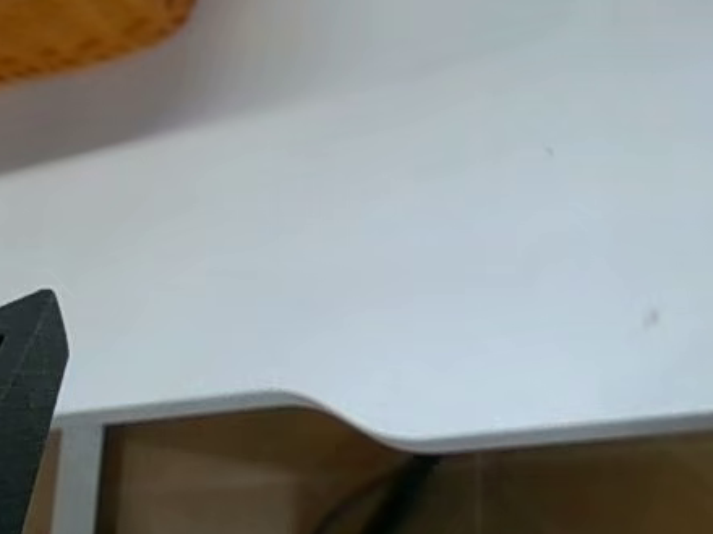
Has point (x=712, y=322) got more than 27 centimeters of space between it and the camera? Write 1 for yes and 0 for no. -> 1
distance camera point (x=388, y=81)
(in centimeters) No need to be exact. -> 42 centimeters
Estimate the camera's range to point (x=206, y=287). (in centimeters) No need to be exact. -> 40 centimeters
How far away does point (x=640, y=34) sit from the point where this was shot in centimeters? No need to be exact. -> 40 centimeters
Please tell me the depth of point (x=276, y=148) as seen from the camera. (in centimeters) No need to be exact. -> 42 centimeters
